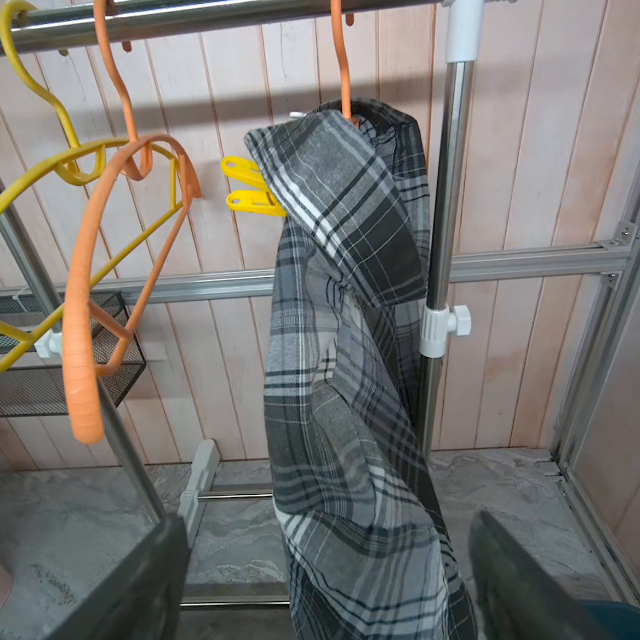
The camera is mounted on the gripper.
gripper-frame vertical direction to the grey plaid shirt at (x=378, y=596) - Down.
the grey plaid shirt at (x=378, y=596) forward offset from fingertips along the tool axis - 5.7 cm.
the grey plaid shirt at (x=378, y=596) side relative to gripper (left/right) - Right.
